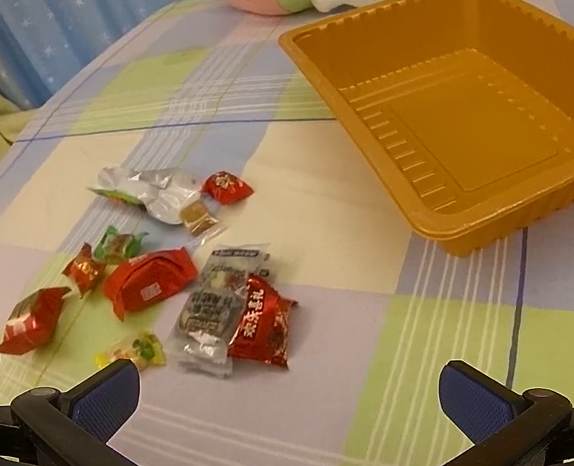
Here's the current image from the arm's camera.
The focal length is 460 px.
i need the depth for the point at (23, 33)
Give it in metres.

1.089m.

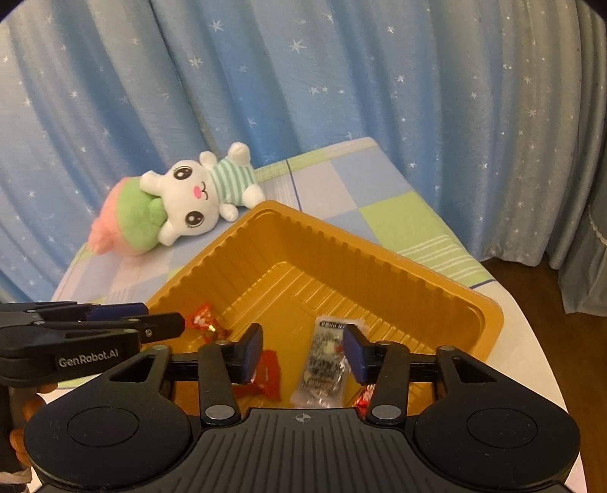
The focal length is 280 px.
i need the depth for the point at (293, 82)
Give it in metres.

0.494m.

